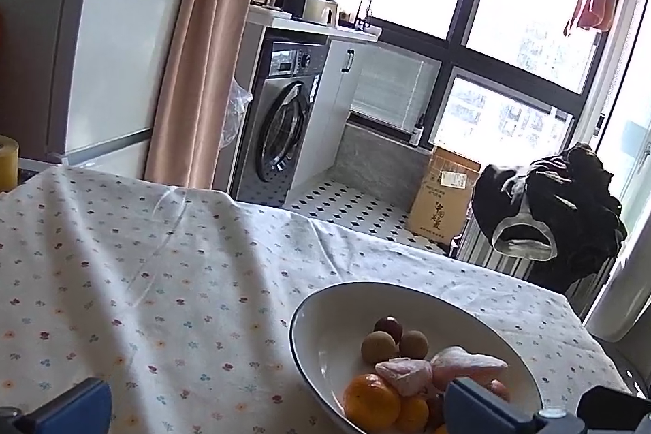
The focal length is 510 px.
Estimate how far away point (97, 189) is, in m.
0.559
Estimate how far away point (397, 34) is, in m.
2.673
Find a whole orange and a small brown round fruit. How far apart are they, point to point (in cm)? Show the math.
Whole orange: pixel (370, 402), depth ≈ 31.5 cm
Small brown round fruit: pixel (378, 347), depth ≈ 39.3 cm
Difference in the image plane ≈ 3.0 cm
Depth difference = 39.3 − 31.5 = 7.8 cm
Straight-line distance = √(difference in the image plane² + depth difference²) = √(3.0² + 7.8²) = 8.4 cm
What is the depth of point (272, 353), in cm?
38.3
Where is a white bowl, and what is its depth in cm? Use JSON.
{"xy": [328, 328], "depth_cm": 40.1}
